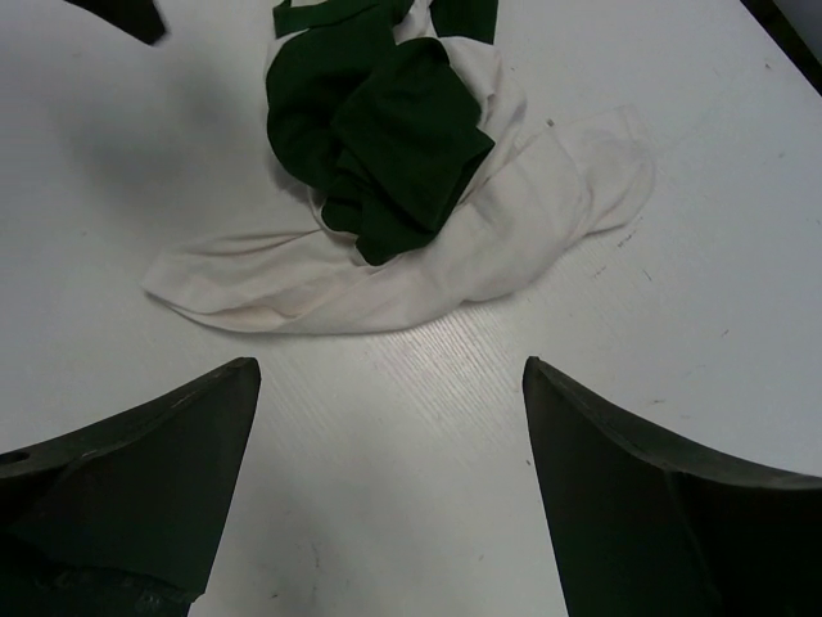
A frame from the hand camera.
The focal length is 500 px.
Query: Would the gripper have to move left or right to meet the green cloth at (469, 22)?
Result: right
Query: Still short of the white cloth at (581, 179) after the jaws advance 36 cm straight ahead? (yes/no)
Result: no
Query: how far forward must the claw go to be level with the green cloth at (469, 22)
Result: about 35.6 cm
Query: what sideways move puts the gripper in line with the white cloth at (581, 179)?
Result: right 13.1 cm
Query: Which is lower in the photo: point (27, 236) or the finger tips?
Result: the finger tips
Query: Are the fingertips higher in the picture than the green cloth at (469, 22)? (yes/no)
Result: no
